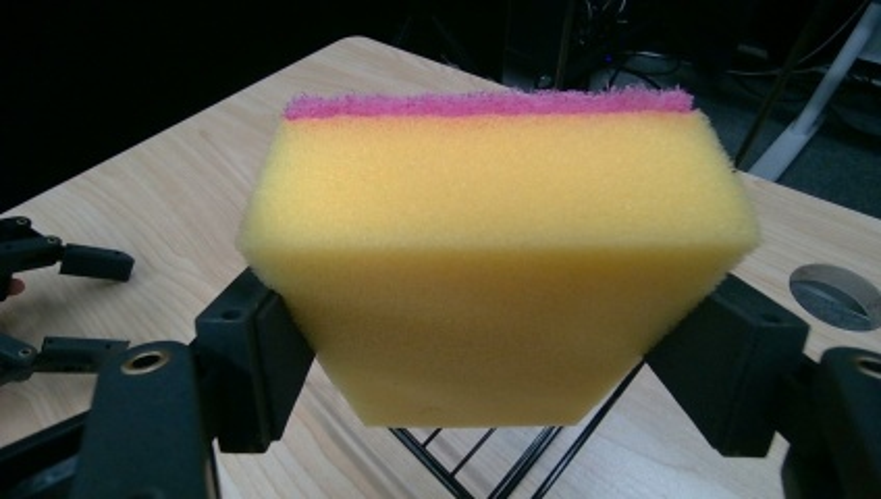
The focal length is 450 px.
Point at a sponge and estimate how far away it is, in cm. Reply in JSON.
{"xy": [487, 235], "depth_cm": 5.3}
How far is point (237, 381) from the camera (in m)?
0.068
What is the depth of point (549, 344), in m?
0.077
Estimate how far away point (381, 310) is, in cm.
6.8
